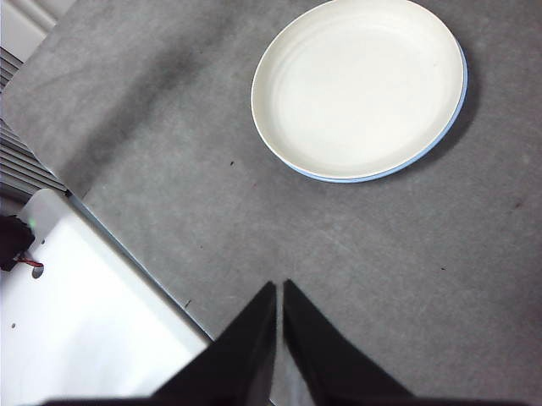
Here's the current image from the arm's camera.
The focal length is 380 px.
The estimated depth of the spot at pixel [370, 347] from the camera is 12.4 in.
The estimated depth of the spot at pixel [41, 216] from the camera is 20.0 in.
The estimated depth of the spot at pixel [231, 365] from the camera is 3.0 in.
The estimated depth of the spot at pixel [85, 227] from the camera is 18.6 in.
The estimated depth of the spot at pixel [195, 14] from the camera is 21.2 in.
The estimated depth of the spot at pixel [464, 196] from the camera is 12.9 in.
